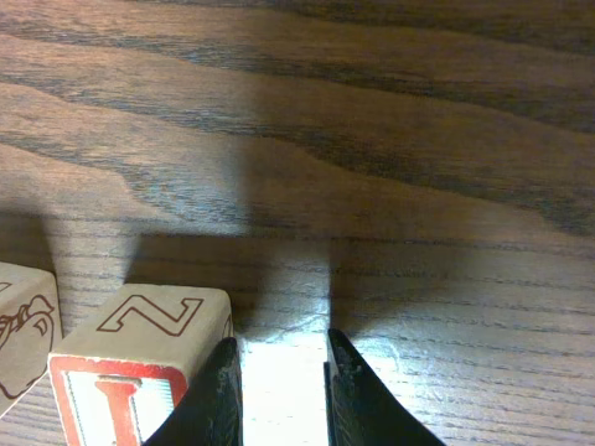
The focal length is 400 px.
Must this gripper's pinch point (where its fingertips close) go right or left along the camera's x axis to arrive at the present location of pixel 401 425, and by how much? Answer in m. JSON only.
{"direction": "right", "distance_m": 0.021}

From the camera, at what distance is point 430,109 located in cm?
8.2

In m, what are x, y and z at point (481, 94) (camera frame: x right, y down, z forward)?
(0.036, -0.025, 0.080)

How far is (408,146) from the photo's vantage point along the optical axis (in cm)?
8.4

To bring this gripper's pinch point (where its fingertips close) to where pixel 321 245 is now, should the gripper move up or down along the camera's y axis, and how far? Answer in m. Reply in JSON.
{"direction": "up", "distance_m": 0.029}

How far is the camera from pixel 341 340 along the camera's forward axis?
0.09 m

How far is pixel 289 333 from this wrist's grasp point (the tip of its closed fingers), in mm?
11

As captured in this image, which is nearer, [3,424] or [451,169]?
[451,169]

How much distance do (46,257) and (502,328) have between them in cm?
11.6

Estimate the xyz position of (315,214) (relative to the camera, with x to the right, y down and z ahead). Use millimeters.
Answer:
(4, -2, 91)

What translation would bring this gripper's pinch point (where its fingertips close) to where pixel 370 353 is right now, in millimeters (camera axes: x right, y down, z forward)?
(24, -2, 7)

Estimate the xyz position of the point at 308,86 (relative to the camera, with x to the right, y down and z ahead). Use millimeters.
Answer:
(2, -28, 83)

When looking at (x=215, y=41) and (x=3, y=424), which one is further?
(x=3, y=424)

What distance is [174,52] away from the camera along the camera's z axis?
0.273ft

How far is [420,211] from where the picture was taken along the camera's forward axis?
88 millimetres

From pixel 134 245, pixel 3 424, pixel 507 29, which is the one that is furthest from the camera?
pixel 3 424

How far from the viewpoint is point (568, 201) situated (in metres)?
0.09

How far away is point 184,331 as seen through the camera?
0.09 m

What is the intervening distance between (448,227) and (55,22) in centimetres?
9.6

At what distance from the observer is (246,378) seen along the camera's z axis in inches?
4.27

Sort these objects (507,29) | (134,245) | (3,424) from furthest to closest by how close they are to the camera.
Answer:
(3,424) > (134,245) > (507,29)

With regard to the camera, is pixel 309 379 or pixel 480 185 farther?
pixel 309 379

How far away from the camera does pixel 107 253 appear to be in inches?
3.97

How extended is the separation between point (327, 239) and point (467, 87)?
0.04m

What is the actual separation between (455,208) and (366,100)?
0.097 feet

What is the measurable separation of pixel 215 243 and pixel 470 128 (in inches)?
2.40
